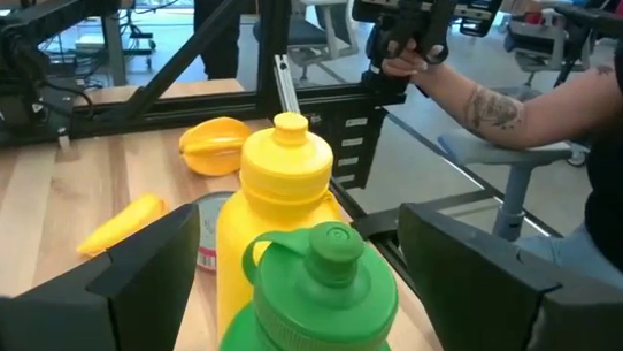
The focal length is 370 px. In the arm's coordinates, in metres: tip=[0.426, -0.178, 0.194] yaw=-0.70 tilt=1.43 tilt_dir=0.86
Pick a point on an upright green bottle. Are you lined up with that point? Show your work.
Upright green bottle: at (310, 300)
Where the gripper would land if lowered straight down: (296, 285)
Gap right in the image: about 0.005 m
Gap up in the image: about -0.003 m
Image right, in the arm's axes = (cos(yaw), sin(yaw)) = (cos(-0.70), sin(-0.70)) = (0.765, -0.644)
Image up, in the arm's axes = (-sin(yaw), cos(yaw)) = (0.644, 0.765)
Move = gap right * image right + gap up * image up = 0.005 * (0.765, -0.644) + (-0.003) * (0.644, 0.765) = (0.002, -0.006) m
Goal = tip + move = (0.426, -0.178) + (0.002, -0.006) = (0.428, -0.184) m
Distance to move = sqrt(0.002^2 + (-0.006)^2) = 0.006 m
Lined up (within 0.02 m)? 0.006 < 0.02, so yes
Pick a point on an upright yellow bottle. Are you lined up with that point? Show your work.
Upright yellow bottle: at (274, 192)
Where the gripper would land if lowered straight down: (296, 285)
Gap right in the image: about -0.006 m
Gap up in the image: about 0.065 m
Image right, in the arm's axes = (cos(yaw), sin(yaw)) = (cos(-0.70), sin(-0.70)) = (0.765, -0.644)
Image up, in the arm's axes = (-sin(yaw), cos(yaw)) = (0.644, 0.765)
Move = gap right * image right + gap up * image up = -0.006 * (0.765, -0.644) + 0.065 * (0.644, 0.765) = (0.037, 0.054) m
Goal = tip + move = (0.426, -0.178) + (0.037, 0.054) = (0.463, -0.124) m
Distance to move = sqrt(0.037^2 + 0.054^2) = 0.065 m
Lined up (within 0.02 m)? 0.065 >= 0.02, so no
